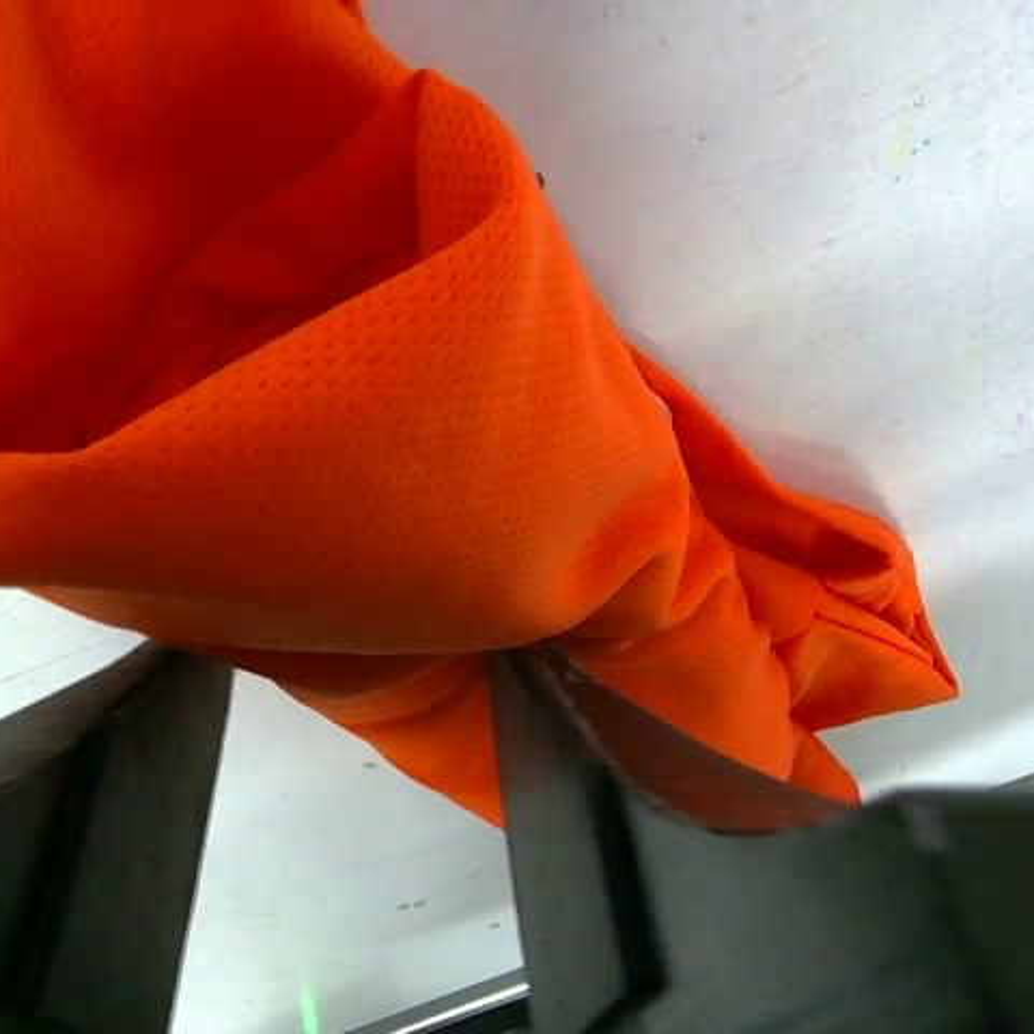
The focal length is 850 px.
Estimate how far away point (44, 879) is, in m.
0.073
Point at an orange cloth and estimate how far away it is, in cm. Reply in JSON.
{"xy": [177, 317], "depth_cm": 10.6}
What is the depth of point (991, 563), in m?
0.199
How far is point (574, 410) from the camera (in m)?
0.097
